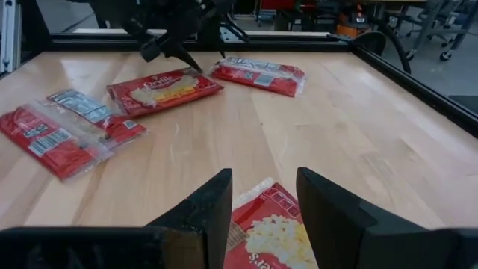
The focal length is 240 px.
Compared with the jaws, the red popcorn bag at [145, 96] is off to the left.
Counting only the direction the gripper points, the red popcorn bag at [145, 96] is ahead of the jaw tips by 25.1 cm.
